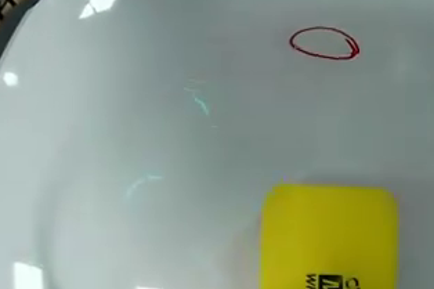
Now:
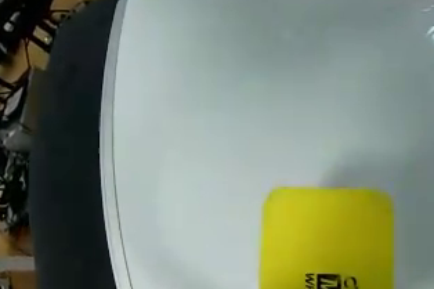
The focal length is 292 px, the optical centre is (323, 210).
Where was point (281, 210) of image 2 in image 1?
moved
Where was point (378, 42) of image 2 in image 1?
[111, 148]
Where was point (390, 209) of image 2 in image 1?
moved
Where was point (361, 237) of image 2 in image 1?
moved
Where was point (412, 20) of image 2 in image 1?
[173, 111]
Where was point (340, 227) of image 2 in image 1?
moved
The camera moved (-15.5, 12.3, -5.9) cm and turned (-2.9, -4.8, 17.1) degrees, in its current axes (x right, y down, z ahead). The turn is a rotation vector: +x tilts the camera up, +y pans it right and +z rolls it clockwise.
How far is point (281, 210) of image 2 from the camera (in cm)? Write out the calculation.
Same point in image 1: it moved, so can't triangulate
Depth ≈ 9.8 cm
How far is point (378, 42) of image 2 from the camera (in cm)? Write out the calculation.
Same point in image 1: (111, 148)
Lens distortion: too large to triangulate
Depth ≈ 19.6 cm
